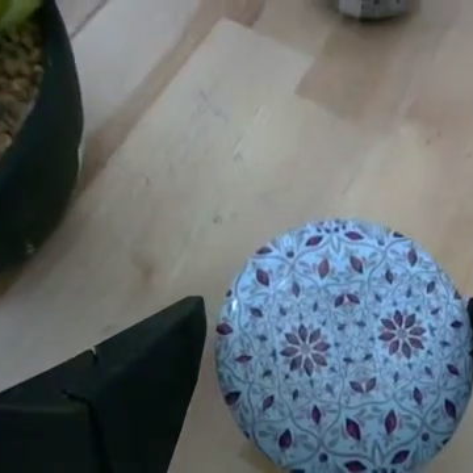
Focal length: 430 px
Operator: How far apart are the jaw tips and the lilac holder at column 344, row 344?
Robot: about 0.4 in
